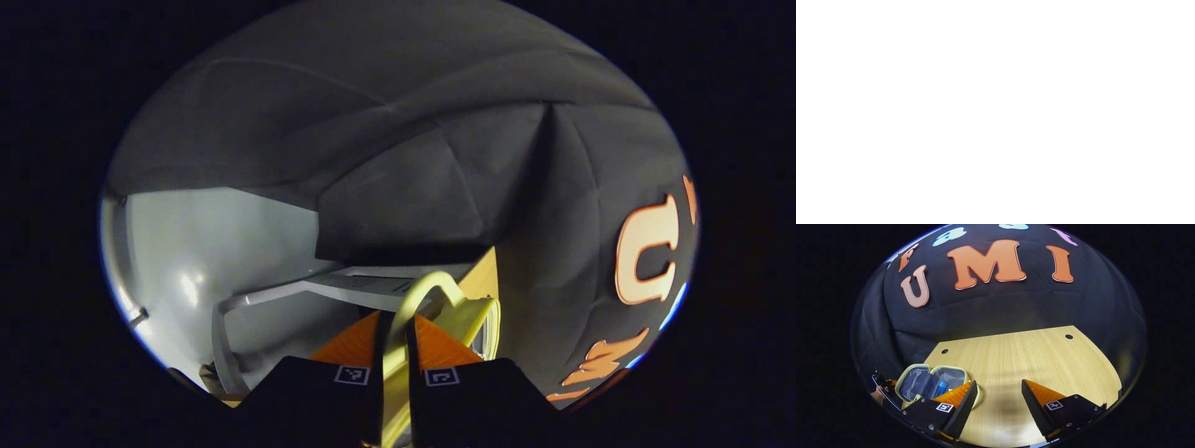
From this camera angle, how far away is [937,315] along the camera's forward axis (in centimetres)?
53.7

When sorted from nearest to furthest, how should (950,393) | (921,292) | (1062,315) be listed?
(950,393) → (921,292) → (1062,315)

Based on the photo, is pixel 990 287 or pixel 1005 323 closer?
pixel 990 287

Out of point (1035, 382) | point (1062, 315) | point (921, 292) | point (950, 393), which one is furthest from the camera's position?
point (1062, 315)

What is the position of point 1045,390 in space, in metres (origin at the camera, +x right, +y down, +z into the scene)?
(0.062, 0.075, 0.100)

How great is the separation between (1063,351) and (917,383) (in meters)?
0.800

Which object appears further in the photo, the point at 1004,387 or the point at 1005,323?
the point at 1005,323

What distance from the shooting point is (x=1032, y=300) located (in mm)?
477

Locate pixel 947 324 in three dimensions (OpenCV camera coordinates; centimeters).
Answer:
(-31.7, -10.8, 59.1)

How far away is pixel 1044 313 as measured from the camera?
0.533m

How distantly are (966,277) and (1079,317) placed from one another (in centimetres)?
77.2

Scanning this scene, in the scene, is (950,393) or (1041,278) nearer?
(950,393)

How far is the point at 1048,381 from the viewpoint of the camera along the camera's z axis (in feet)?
1.087

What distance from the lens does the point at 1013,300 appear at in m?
0.483

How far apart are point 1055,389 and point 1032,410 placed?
311 millimetres

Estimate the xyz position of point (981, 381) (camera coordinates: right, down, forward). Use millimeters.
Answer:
(-67, 209, 397)

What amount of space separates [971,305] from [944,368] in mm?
395

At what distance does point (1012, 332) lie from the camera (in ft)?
2.197

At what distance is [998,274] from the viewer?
0.381 m

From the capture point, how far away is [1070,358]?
1.289 ft

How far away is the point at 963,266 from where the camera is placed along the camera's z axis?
34.2cm

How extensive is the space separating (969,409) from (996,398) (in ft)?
0.902

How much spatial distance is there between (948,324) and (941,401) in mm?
604
